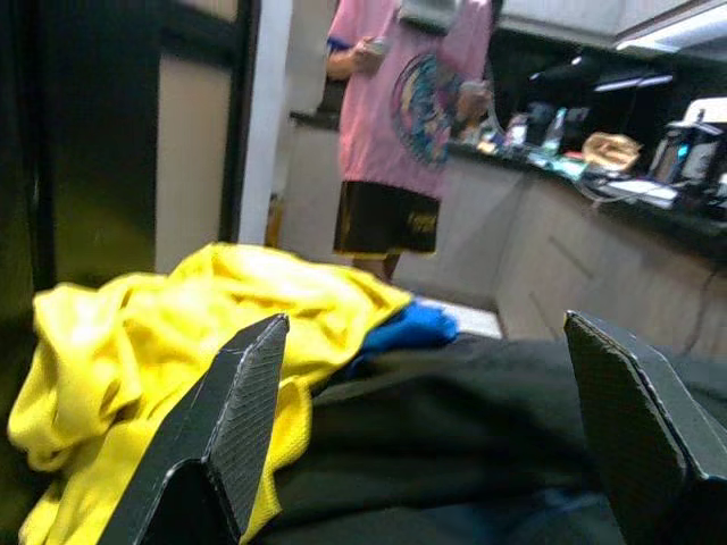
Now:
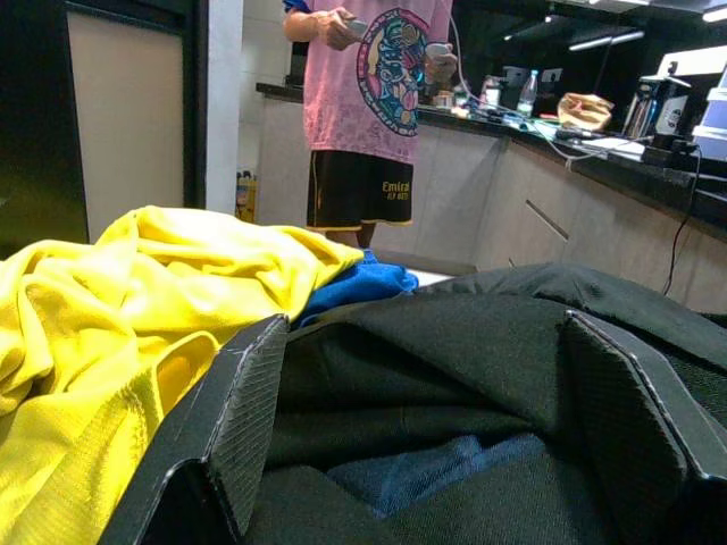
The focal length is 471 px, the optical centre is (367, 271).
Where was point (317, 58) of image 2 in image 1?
[354, 94]
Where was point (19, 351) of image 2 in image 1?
[117, 380]
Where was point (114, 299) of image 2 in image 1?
[193, 334]
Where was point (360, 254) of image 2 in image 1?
[407, 299]
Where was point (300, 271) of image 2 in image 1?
[355, 314]
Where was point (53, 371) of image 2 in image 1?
[139, 399]
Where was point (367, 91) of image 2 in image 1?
[399, 126]
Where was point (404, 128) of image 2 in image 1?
[434, 163]
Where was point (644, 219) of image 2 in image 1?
[672, 265]
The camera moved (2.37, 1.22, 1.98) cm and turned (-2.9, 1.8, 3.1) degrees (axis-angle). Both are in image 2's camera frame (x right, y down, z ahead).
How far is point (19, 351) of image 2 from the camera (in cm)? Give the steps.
Same point in image 1: (117, 380)
Lens distortion: small
With the camera's turn undone = (117, 380) rotated by (2.9, -1.8, -3.1) degrees = (106, 371)
Disparity in x = 106 - 19 = 87 px
Pixels from centre = 106 - 367 = -261 px
Depth = (focal length * move right - pixels from centre * move ahead) / disparity = (471 * 2.37 - (-261) * 1.98) / 87 = (1116.27 - (-516.78)) / 87 = 1633.05 / 87 = 18.8 cm
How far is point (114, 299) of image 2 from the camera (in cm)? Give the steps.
Same point in image 1: (193, 334)
Lens distortion: small
With the camera's turn undone = (193, 334) rotated by (2.9, -1.8, -3.1) degrees = (180, 320)
Disparity in x = 180 - 114 = 66 px
Pixels from centre = 180 - 367 = -187 px
Depth = (focal length * move right - pixels from centre * move ahead) / disparity = (471 * 2.37 - (-187) * 1.98) / 66 = (1116.27 - (-370.26)) / 66 = 1486.53 / 66 = 22.5 cm
